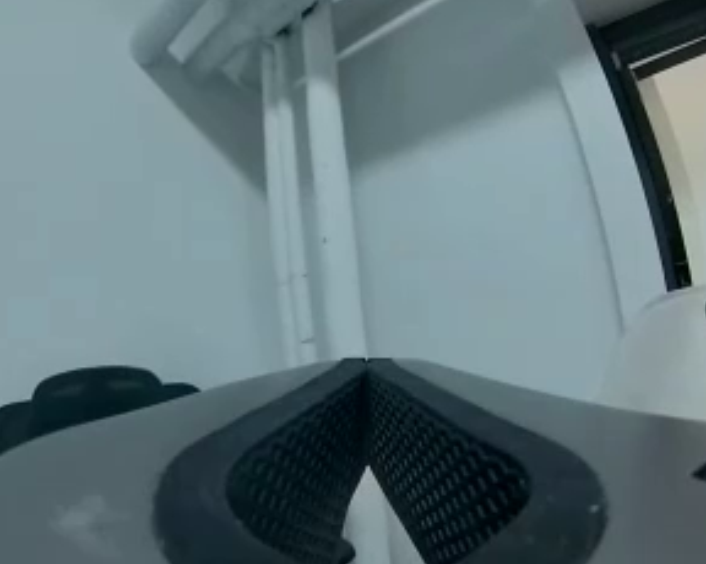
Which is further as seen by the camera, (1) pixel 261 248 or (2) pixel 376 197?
(1) pixel 261 248

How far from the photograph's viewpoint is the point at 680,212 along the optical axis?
0.771 meters

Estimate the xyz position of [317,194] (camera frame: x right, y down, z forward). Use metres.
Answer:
(-0.083, -0.200, 0.841)

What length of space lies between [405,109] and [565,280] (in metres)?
0.589

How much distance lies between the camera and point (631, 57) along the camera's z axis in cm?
71.7

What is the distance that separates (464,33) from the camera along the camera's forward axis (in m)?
0.769

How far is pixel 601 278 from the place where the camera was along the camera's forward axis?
666mm

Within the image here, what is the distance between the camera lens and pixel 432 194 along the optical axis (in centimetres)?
89.3

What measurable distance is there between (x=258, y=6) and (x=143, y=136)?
1.670 feet

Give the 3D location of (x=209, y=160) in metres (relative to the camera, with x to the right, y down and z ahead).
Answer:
(-0.472, -0.378, 1.112)

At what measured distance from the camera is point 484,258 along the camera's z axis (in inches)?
32.55

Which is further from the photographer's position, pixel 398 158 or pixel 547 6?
pixel 398 158

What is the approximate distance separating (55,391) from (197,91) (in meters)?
0.972

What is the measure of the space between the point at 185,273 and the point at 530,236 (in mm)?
915

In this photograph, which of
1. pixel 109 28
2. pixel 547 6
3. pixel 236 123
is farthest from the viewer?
pixel 236 123

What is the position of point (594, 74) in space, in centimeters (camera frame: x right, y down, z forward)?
(50.4, -39.7, 59.5)

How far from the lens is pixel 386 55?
933 mm

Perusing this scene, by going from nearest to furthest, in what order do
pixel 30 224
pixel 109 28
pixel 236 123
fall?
pixel 30 224 → pixel 109 28 → pixel 236 123

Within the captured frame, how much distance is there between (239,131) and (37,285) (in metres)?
0.804

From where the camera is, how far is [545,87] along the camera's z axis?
674 millimetres

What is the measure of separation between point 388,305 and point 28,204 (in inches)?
37.28

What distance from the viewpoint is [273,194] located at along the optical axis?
0.957 meters

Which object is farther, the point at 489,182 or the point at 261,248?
the point at 261,248
